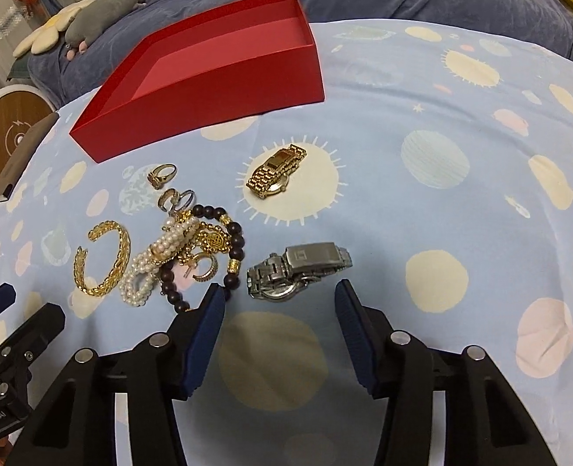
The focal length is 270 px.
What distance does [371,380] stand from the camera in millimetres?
68

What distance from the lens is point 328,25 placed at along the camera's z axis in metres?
0.268

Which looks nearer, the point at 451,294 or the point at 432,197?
the point at 451,294

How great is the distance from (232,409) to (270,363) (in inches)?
1.22

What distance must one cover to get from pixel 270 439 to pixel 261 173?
144mm

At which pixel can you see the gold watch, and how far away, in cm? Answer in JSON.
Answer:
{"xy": [278, 171], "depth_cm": 15.8}

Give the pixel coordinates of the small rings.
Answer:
(175,200)

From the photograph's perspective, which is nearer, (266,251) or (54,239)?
(266,251)

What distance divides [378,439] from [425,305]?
6.7 centimetres

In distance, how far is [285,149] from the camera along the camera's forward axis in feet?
0.549

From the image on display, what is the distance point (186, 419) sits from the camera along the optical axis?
107mm

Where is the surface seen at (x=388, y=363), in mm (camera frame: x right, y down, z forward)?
(31, 40, 70)

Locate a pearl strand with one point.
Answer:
(159, 259)

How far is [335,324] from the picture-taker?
119mm

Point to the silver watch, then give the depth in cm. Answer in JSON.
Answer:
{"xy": [299, 270], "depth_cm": 11.9}

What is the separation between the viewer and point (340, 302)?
110 mm

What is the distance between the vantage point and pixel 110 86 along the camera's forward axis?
0.234 metres

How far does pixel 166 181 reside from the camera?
0.187 m

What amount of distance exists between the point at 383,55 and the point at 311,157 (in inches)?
6.01

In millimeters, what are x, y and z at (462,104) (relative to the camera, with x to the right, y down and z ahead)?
(143, -101, 165)
